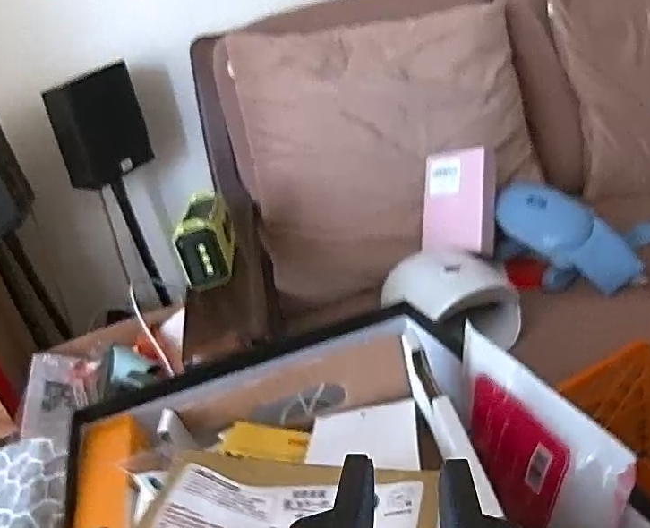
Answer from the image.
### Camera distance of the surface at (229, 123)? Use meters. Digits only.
1.095

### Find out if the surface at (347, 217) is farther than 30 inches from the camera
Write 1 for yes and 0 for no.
1

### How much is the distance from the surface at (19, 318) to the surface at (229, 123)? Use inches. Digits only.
24.4

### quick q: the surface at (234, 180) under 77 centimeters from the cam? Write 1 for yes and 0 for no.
0

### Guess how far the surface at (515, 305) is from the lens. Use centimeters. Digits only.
72.8

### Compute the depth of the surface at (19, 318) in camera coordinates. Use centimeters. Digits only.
108.5

